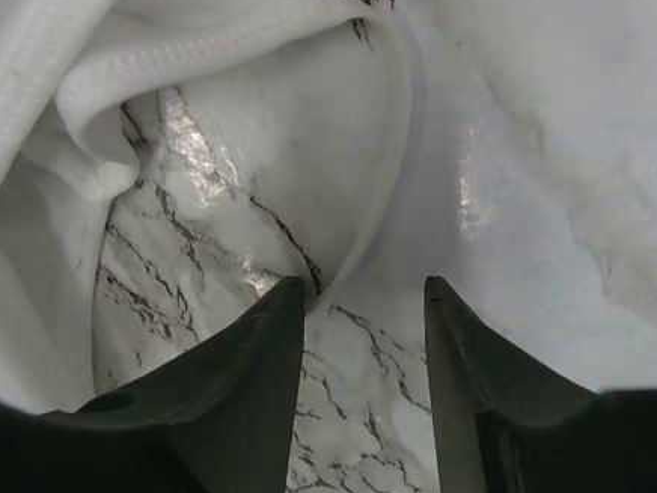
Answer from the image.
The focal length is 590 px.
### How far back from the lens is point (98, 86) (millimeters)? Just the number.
111

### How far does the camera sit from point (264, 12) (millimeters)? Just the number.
121

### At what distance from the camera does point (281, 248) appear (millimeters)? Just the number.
150

